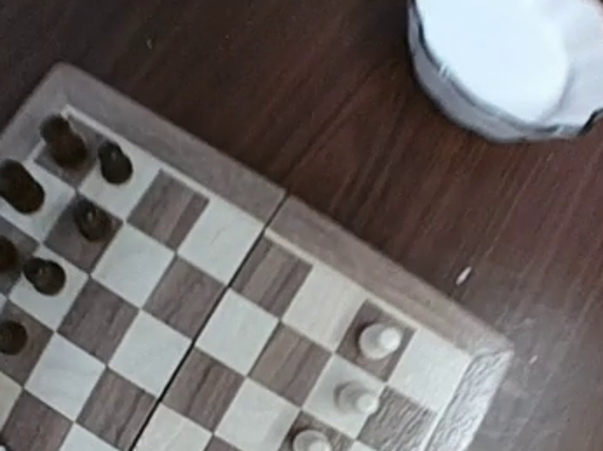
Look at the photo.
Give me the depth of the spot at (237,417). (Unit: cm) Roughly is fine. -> Maybe 26 centimetres.
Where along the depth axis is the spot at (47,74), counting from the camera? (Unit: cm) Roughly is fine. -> Roughly 31 centimetres.
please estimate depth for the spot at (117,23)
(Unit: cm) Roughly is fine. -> I'd estimate 33 centimetres.
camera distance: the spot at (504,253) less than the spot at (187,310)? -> No
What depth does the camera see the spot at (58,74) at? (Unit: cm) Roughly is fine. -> 29 centimetres from the camera.
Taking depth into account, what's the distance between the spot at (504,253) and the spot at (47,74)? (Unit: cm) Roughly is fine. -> About 28 centimetres.
